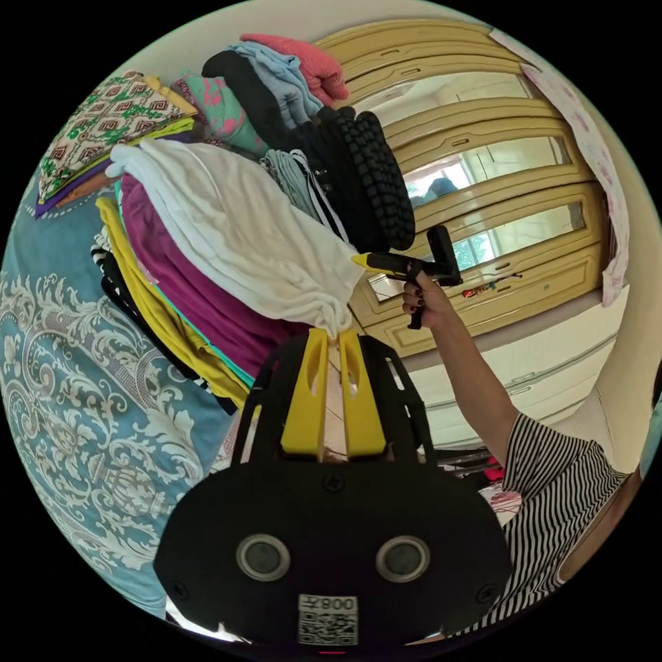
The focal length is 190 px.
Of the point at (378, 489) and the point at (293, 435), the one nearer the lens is the point at (378, 489).
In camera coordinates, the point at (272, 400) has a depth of 7.6cm.
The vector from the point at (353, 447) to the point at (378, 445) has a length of 0.9cm.
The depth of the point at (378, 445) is 6.2cm.
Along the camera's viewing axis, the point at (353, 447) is 6.2cm out.
